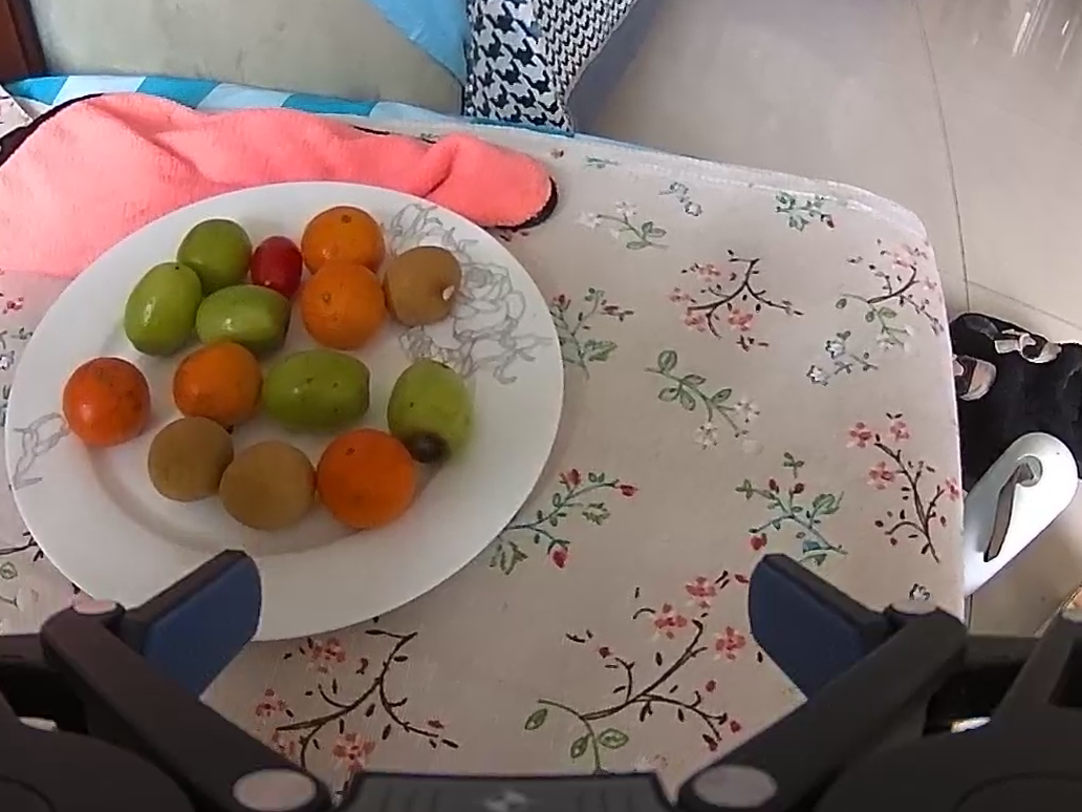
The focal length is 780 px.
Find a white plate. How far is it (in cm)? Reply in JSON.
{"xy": [103, 526], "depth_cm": 22.7}
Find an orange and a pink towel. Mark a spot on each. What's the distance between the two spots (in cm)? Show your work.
Orange: pixel (365, 474), depth ≈ 22.6 cm
Pink towel: pixel (103, 166), depth ≈ 32.8 cm
Gap in the image plane ≈ 19.7 cm
Depth gap = 32.8 - 22.6 = 10.2 cm
Straight-line distance = sqrt(gap in the image plane^2 + depth gap^2) = sqrt(19.7^2 + 10.2^2) = 22.2 cm
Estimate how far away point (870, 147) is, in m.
1.005
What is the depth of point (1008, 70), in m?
1.262
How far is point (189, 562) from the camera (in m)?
0.223
